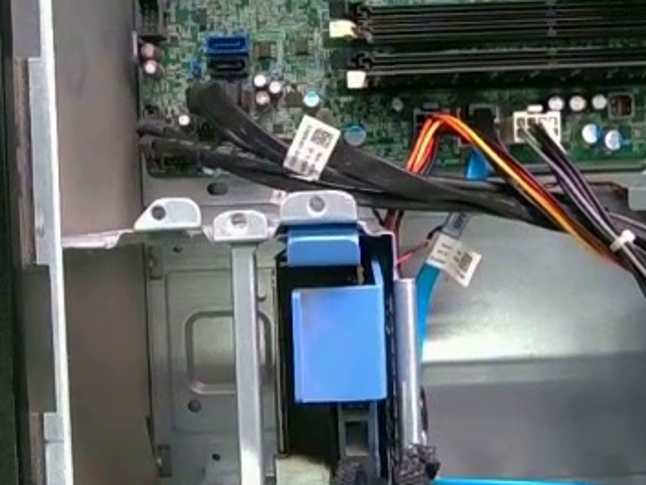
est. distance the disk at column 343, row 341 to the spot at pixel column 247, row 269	27 millimeters
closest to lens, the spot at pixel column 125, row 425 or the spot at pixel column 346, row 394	the spot at pixel column 346, row 394
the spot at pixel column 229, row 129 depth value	249 millimeters
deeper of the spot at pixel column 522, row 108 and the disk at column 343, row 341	the spot at pixel column 522, row 108
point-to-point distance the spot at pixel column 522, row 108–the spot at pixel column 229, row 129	124 millimeters
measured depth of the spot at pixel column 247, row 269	169 millimeters
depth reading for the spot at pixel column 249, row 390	171 millimeters
